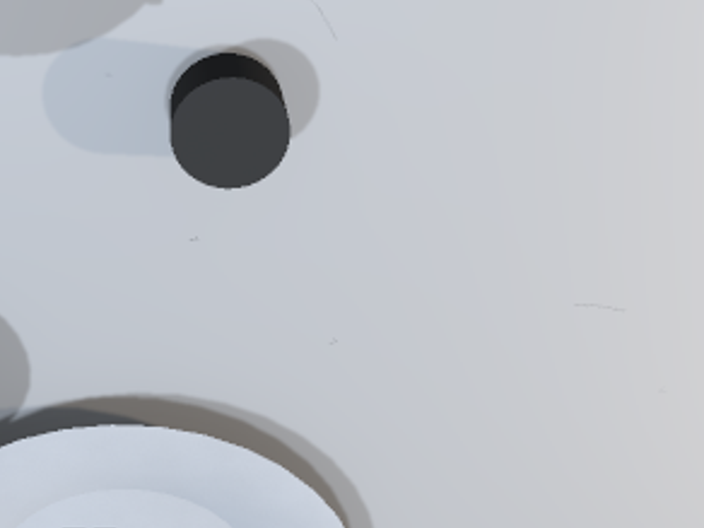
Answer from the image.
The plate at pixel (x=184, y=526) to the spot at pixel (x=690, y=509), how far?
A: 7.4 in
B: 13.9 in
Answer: A
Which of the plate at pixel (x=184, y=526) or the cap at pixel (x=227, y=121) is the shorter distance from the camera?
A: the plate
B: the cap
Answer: B
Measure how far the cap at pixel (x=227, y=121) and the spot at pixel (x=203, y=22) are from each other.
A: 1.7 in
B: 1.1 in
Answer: B
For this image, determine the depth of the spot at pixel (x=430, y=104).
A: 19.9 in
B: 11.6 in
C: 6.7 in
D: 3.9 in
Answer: B
